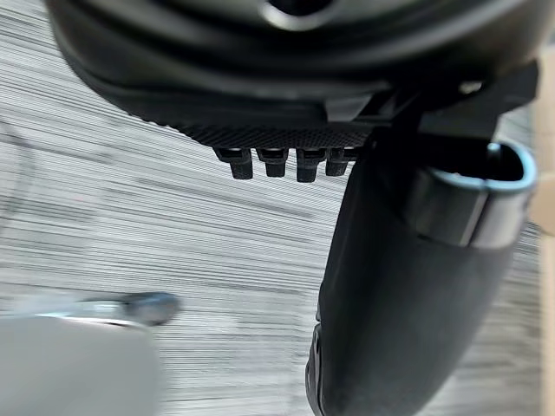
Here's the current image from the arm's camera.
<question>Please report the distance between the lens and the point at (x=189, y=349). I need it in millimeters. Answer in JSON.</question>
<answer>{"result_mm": 561}</answer>
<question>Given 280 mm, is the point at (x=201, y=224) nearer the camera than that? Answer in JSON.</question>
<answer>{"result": false}</answer>
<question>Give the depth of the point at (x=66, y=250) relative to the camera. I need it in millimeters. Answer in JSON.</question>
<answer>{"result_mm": 503}</answer>
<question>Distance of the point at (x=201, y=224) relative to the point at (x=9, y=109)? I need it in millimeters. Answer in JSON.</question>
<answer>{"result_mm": 434}</answer>
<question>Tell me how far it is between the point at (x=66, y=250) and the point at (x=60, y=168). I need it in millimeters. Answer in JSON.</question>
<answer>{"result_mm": 166}</answer>
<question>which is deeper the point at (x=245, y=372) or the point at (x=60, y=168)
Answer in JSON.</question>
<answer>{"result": "point at (x=245, y=372)"}</answer>
